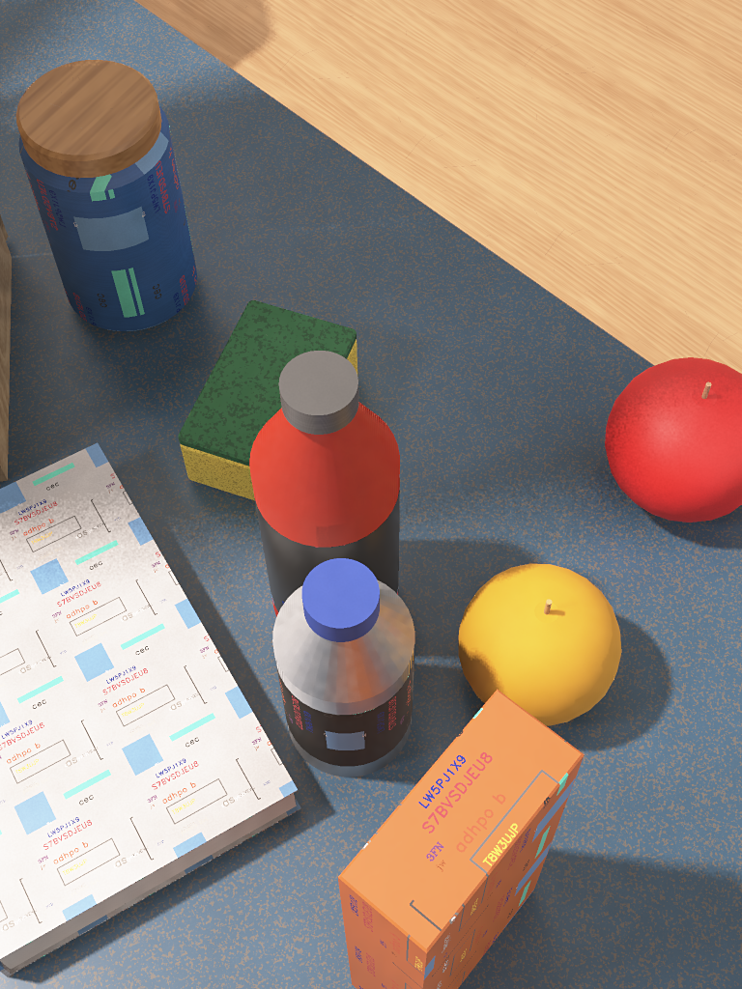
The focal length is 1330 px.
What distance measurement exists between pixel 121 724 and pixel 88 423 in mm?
187

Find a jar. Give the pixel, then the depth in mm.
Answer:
(108, 193), 644 mm

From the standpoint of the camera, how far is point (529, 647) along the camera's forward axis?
0.57 m

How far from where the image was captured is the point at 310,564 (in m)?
0.56

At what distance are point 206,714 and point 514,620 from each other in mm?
145

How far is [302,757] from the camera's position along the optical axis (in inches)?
24.27

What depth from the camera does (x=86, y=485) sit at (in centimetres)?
66.1

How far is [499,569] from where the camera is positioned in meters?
0.67

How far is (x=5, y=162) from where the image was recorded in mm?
809

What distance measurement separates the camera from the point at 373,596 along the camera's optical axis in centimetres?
51.2

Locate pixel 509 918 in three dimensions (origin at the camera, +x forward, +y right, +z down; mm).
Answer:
(569, 59, 181)

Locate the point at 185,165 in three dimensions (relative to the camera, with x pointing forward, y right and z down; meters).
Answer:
(0.806, -0.113, -0.199)

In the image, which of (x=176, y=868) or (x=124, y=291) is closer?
(x=176, y=868)

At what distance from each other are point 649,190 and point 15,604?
5.123ft

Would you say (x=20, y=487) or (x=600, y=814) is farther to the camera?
(x=20, y=487)

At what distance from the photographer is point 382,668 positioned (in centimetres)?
53.1

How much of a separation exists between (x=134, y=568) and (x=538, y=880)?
0.773ft

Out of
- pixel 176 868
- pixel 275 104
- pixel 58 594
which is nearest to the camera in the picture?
pixel 176 868
